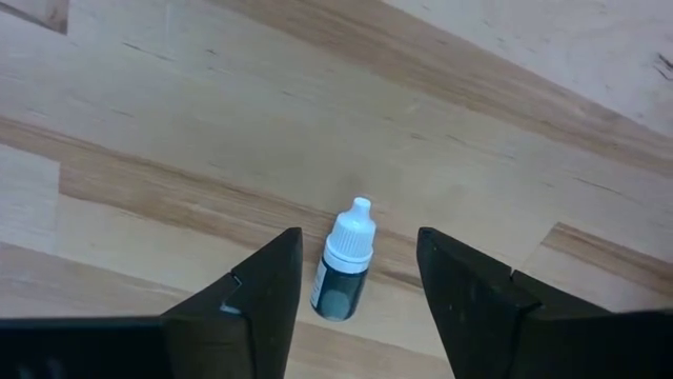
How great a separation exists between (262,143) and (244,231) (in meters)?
0.037

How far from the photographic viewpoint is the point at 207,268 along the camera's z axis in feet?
0.470

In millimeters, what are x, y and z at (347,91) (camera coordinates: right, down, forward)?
(4, -32, 113)

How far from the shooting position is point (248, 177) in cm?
12.5

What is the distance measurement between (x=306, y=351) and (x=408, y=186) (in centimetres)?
9.8

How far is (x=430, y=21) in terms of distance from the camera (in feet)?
0.342

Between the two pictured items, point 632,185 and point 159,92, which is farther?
point 632,185

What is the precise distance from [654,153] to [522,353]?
11.5 cm

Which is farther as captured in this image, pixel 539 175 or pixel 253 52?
pixel 539 175

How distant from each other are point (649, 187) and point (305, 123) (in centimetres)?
13.5

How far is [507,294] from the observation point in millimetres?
67

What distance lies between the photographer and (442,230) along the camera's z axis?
13.8 centimetres

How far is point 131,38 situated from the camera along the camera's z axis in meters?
0.104

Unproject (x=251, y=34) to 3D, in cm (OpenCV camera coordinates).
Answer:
(-2.5, -4.7, 10.4)

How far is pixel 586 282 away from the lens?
153 millimetres

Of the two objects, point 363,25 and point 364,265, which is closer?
point 363,25

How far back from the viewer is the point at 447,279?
88 millimetres

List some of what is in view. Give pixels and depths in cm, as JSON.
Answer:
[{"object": "lone bottle", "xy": [344, 275], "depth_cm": 12.4}]
